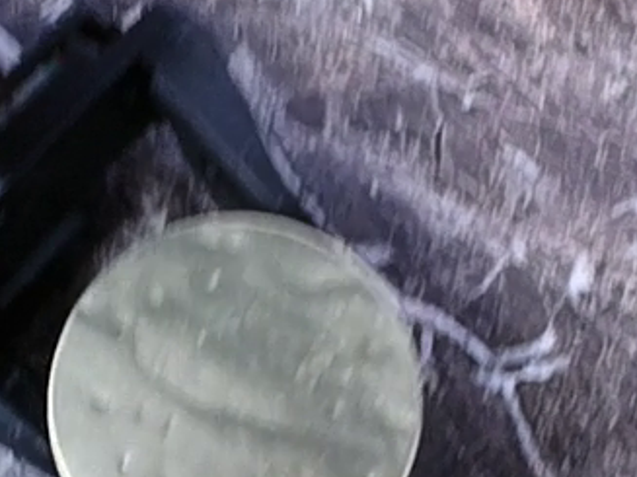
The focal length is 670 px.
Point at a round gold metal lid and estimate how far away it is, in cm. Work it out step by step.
Location: (238, 384)
Endpoints: (57, 352), (416, 445)
Size in the image = √((416 - 57)² + (445 - 352)²) = 371 px
Real size ≈ 8.1 cm
Distance = focal length × real size / size in the image = 670 × 8.1 / 371 = 14.6 cm
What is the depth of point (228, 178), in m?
0.168
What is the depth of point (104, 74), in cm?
16.1
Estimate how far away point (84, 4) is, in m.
0.256
